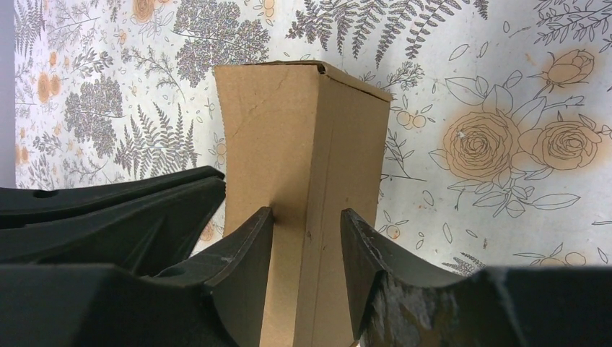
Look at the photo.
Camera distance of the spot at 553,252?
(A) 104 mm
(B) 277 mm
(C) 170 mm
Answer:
C
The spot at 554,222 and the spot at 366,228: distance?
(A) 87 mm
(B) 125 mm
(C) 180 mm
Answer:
B
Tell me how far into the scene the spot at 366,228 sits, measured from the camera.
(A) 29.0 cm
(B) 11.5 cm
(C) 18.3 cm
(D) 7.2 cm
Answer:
B
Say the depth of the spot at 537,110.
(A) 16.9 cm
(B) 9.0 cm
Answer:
A
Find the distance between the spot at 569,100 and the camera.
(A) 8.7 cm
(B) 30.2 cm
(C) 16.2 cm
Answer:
C
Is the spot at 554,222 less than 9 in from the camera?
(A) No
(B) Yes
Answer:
B
